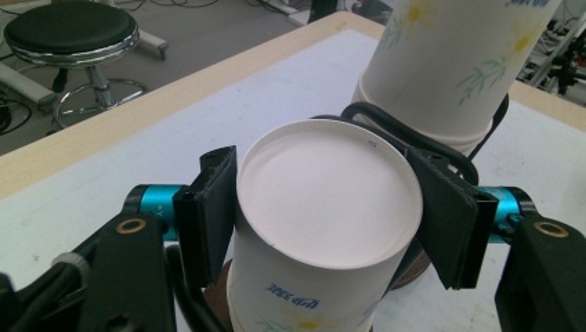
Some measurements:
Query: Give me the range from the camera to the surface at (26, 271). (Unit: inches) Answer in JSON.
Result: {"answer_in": 7.6}
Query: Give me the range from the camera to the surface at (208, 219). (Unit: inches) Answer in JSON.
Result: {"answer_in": 2.9}
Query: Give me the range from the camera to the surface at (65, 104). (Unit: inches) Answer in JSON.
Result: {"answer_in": 44.6}
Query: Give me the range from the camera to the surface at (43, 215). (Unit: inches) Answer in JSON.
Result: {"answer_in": 8.6}
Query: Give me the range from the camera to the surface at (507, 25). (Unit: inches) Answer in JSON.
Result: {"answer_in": 4.2}
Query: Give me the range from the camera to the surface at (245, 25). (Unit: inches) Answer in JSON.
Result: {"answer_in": 74.9}
